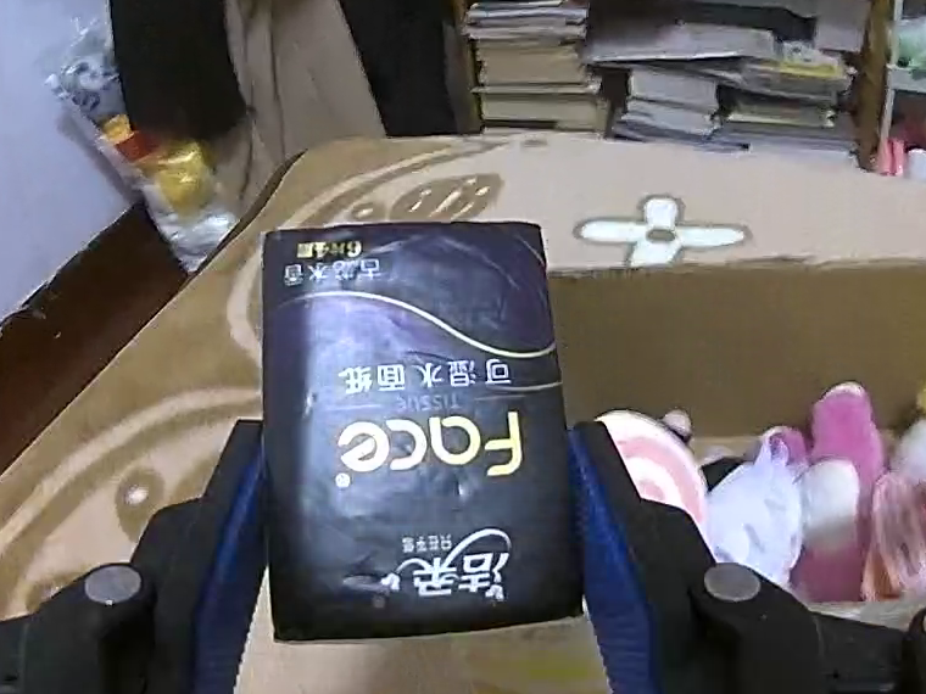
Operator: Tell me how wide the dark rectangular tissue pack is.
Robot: about 4.3 cm
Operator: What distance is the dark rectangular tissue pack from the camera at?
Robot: about 10.5 cm
